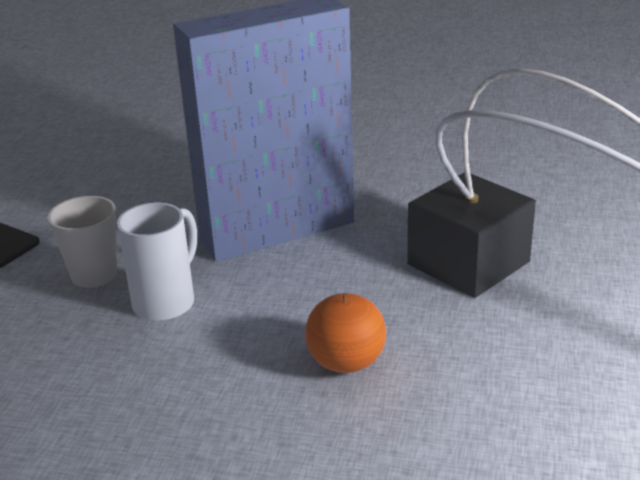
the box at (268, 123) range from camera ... 1.080 m
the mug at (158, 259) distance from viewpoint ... 1.003 m
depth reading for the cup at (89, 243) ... 1.063 m
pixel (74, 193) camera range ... 1.299 m
